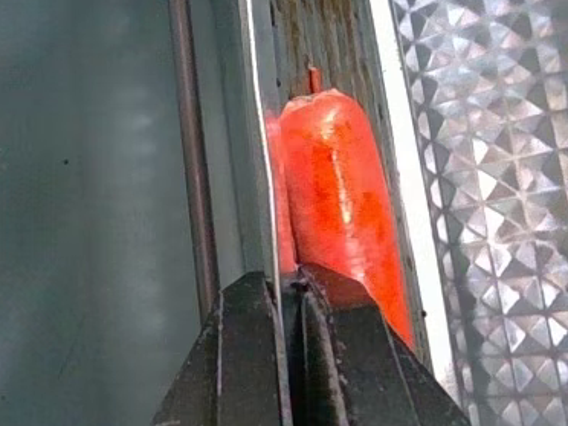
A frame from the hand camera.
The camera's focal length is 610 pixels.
How far back from the lens is the surface at (429, 406)?
Around 6.6 cm

How far away does the red sausage at (338, 176) sit from the point where this was shot?
Around 11.3 cm

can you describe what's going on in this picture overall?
a dark gripper reaches in from the bottom toward a glossy red-orange, sausage-shaped item lying in a narrow channel. a thin upright metal edge runs along its left side, with a plain grey-green surface and a rod beyond it. on the right there's a pale strip and a shiny silver surface with a faceted pattern.

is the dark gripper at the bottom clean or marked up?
marked up, with pale specks

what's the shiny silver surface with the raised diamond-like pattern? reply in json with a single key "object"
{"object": "textured metal sheet"}

